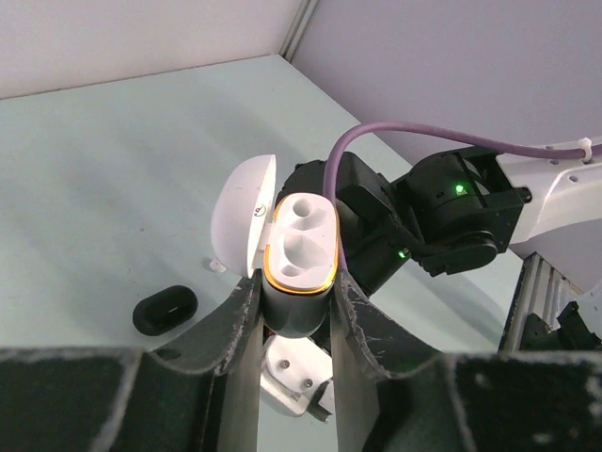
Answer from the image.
<question>Tell me: the surface at (66,176) or the surface at (495,213), which is nearer the camera? Answer in a sentence.</question>
<answer>The surface at (495,213) is nearer.</answer>
<question>does the surface at (98,249) sit closer to the lens than the surface at (397,294) does
Answer yes or no.</question>
<answer>Yes</answer>
<question>Guess how far the surface at (296,279) is from the lens. In cm, please. Roughly is fine. Tell me briefly.</question>
<answer>12 cm or so.</answer>
<question>Quick one: depth of the surface at (471,225) in cm? Roughly is fine. Answer in a sentence.</question>
<answer>I'd say 29 cm.</answer>
<question>camera to the surface at (53,173) distance pls
In cm, please. Roughly is fine. Tell me briefly.</question>
<answer>47 cm or so.</answer>
